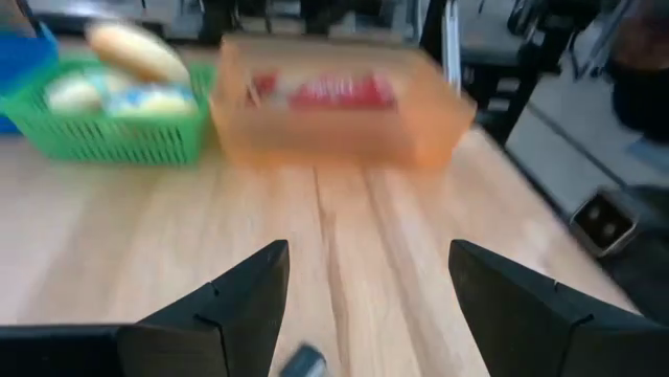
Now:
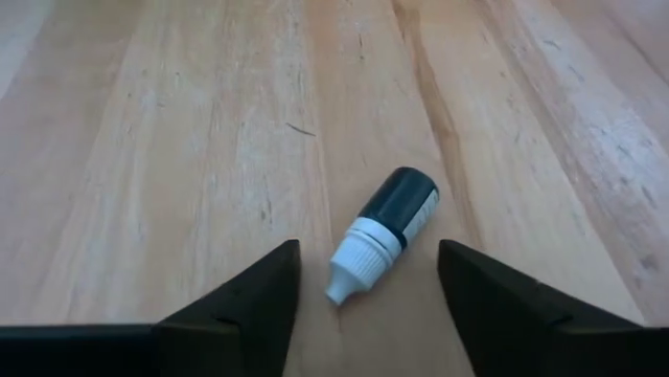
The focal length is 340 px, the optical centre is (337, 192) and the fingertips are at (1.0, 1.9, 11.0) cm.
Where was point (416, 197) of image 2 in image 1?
[310, 369]
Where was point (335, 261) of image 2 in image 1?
out of view
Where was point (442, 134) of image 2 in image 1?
[339, 314]
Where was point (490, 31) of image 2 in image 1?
[380, 236]
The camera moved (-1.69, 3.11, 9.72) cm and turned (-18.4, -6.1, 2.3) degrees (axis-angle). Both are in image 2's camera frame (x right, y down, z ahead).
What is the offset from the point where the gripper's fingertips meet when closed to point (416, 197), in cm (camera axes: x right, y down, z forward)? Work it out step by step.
Match in image 1: (310, 369)
Lens distortion: small
Corrected for the turn = (310, 369) rotated by (18.4, 6.1, -2.3) degrees = (352, 246)
Shift in x = 352 - 416 = -64 px
Pixels from centre = 352 - 337 = 15 px
Depth = (focal length * move right - pixels from centre * move ahead) / shift = (340 * (-1.69) - 15 * 9.72) / (-64) = (-574.6 - 145.8) / (-64) = -720.4 / (-64) = 11.3 cm
Right of the camera = (x - centre x) * depth / focal length = (416 - 337) * 11.3 / 340 = 2.6 cm
Down from the camera = (y - centre y) * depth / focal length = (197 - 192) * 11.3 / 340 = 0.2 cm
From the fingertips = (right, down, depth) - fingertips = (2.6, 0.2, 11.3) - (1.0, 1.9, 11.0) = (1.6, -1.7, 0.3) cm
Would the fingertips close on that exact spot? maybe
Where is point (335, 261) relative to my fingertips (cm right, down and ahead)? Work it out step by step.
Match in image 1: out of view, so can't triangulate
Estimated depth ≈ 10.2 cm
Right of the camera = (x - centre x) * depth / focal length = (335 - 337) * 10.2 / 340 = -0.1 cm
Down from the camera = (y - centre y) * depth / focal length = (261 - 192) * 10.2 / 340 = 2.1 cm
From the fingertips = (right, down, depth) - fingertips = (-0.1, 2.1, 10.2) - (1.0, 1.9, 11.0) = (-1.1, 0.2, -0.8) cm
Would the fingertips close on that exact spot? yes
